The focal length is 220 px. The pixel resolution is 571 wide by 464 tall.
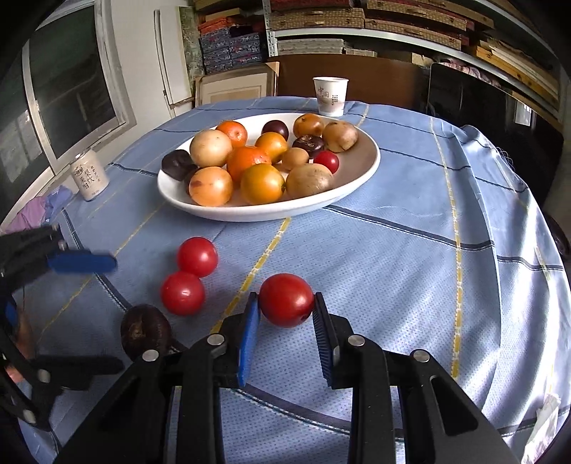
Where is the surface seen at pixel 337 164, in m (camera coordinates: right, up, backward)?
(0.051, 0.081, -0.211)

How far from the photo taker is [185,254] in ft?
0.47

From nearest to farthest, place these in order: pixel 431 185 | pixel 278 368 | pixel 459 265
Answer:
pixel 278 368 < pixel 459 265 < pixel 431 185

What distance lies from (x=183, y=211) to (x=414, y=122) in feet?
1.59

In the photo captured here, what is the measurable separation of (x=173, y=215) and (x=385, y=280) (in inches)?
8.46

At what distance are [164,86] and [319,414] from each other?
1.71 meters

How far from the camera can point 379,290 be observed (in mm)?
142

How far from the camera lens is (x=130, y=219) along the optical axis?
22.3cm

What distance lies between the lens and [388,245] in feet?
0.55

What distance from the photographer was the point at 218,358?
0.07 metres

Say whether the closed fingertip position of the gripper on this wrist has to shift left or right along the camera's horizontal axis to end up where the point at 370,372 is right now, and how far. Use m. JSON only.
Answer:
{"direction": "right", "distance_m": 0.027}

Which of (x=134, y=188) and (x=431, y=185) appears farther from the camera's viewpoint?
(x=134, y=188)

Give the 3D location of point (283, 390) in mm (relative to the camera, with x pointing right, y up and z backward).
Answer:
(-2, -84, -105)

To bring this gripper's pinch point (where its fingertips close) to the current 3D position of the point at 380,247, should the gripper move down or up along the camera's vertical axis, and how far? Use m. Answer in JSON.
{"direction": "up", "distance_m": 0.033}

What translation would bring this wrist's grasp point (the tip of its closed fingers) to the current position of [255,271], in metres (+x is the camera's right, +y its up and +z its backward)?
(-0.025, 0.016, -0.032)

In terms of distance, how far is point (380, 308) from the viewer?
134mm

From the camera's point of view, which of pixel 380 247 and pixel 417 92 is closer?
pixel 380 247

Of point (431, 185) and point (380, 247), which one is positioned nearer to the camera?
point (380, 247)

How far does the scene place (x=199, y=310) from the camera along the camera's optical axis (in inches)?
5.58

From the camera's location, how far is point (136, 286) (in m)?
0.16

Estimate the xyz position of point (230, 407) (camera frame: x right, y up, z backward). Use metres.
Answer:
(-0.033, -0.095, -0.098)

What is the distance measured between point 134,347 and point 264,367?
84 mm

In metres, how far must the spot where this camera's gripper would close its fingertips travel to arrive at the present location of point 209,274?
0.07

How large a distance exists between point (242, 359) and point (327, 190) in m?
0.14

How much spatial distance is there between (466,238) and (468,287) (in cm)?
5.9

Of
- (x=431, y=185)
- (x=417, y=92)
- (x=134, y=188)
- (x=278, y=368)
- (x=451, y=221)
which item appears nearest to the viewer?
(x=278, y=368)

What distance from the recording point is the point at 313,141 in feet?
0.79
